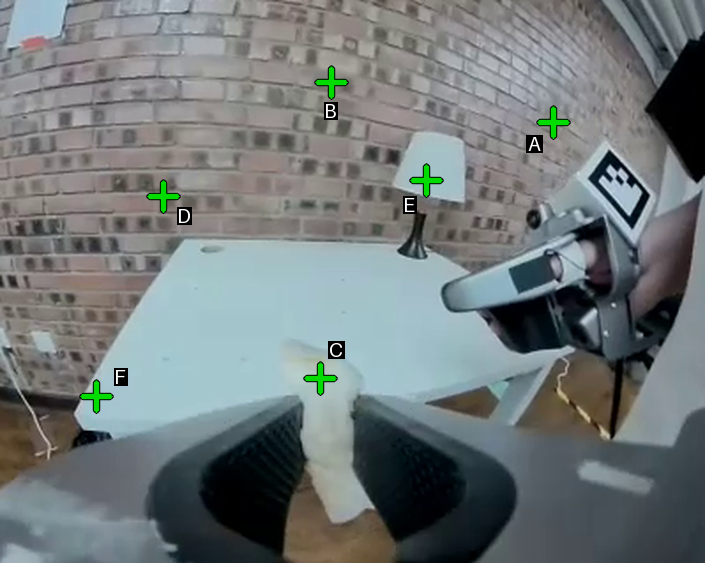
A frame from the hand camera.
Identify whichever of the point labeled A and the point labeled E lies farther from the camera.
The point labeled A

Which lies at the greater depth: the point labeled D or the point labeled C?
The point labeled D

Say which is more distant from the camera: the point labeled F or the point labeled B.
The point labeled B

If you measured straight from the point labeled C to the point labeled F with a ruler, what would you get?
29.5 cm

